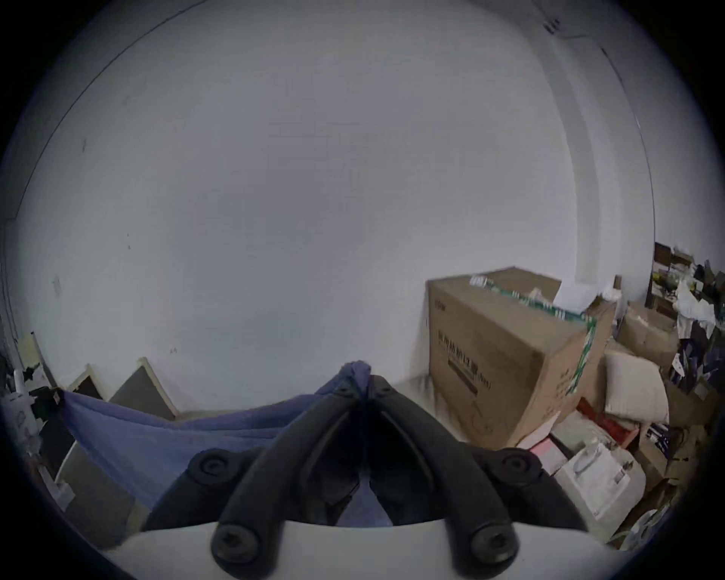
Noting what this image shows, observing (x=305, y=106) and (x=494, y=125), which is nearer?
(x=305, y=106)

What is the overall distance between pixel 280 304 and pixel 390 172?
65.6cm

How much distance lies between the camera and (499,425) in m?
0.47

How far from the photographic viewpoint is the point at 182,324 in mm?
734

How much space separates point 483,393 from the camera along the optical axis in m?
0.56

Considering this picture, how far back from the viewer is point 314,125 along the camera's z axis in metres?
0.62

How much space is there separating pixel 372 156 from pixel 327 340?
0.74 meters

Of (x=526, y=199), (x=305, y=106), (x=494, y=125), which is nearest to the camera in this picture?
(x=305, y=106)

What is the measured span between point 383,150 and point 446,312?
657mm

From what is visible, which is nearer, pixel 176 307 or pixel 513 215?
pixel 176 307

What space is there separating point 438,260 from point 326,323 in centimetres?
52.6

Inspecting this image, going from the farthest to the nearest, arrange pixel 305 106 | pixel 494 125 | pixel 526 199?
pixel 526 199
pixel 494 125
pixel 305 106

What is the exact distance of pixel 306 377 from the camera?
2.958 feet

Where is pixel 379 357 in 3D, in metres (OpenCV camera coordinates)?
(0.078, 0.302, 0.942)

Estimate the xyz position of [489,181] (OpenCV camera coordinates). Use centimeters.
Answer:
(56.8, -48.7, 77.1)

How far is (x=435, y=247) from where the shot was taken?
836mm

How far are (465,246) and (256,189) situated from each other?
0.87m

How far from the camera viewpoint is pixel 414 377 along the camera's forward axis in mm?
1016

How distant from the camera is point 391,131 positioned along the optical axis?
0.66 m

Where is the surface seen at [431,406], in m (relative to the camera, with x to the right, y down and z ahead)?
(0.303, 0.507, 0.819)

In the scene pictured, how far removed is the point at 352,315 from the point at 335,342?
0.457 feet

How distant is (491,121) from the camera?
0.68 metres

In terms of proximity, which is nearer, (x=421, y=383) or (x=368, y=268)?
(x=368, y=268)
